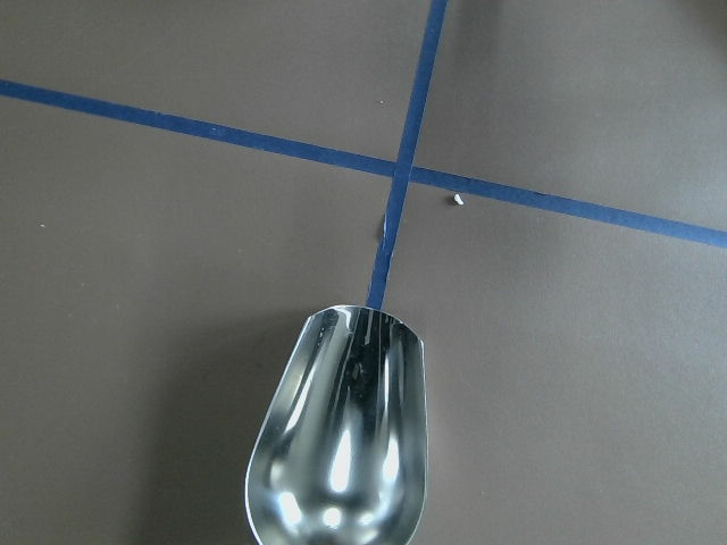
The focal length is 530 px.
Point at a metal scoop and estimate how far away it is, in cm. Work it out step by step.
Location: (336, 477)
Edges: (262, 425), (425, 425)
Span in the image = 425 - 262 = 163 px
Real span ≈ 9.4 cm
Depth = focal length · real span / span in the image = 530 · 9.4 / 163 = 30.6 cm
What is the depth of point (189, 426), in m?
0.32
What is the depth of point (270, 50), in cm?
33.9
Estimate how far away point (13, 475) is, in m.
0.32
